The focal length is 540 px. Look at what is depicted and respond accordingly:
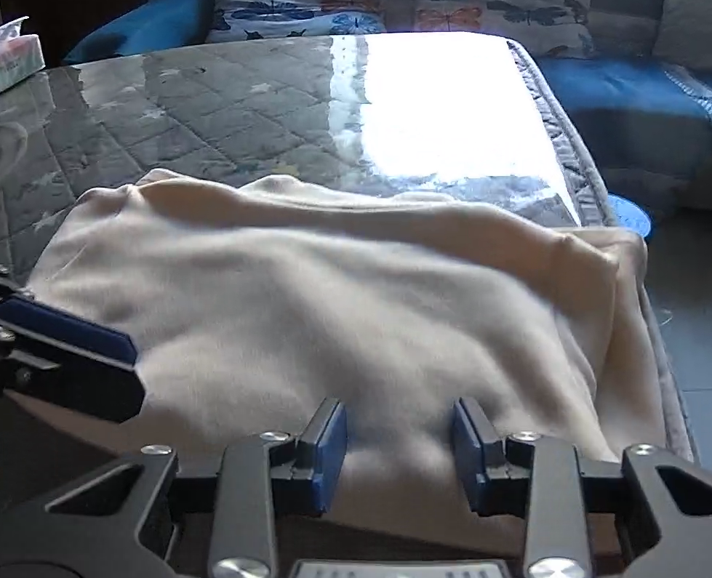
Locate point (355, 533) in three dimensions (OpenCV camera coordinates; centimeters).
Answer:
(-0.1, 7.4, 15.2)

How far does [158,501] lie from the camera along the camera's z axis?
78mm

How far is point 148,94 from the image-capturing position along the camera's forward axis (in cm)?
48.9

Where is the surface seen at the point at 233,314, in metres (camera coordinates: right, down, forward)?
(-0.046, 0.009, 0.197)

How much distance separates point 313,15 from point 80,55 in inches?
29.70

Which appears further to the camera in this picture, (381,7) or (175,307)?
(381,7)

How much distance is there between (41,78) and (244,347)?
65.2 cm

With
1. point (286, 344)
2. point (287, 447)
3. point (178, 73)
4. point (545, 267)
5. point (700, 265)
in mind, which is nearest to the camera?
point (287, 447)

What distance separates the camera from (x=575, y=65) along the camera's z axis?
147.2cm

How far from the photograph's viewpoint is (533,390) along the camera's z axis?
0.532 ft

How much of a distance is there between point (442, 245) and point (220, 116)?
0.274 m

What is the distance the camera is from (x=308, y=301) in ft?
0.654

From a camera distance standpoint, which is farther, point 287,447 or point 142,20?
point 142,20

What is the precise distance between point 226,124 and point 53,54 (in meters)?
2.580

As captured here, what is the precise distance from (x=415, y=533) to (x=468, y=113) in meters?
0.332

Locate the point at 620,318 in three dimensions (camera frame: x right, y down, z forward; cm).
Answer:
(10.1, 1.1, 19.0)

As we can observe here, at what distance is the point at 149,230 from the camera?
240 millimetres

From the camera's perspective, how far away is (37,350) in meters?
0.136

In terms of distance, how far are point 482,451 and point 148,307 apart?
14.8 cm

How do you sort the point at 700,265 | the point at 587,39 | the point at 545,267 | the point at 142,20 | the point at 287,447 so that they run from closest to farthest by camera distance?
1. the point at 287,447
2. the point at 545,267
3. the point at 700,265
4. the point at 142,20
5. the point at 587,39

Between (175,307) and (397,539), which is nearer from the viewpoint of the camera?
(397,539)

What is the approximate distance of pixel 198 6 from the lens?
5.415 feet

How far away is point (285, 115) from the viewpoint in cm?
41.0
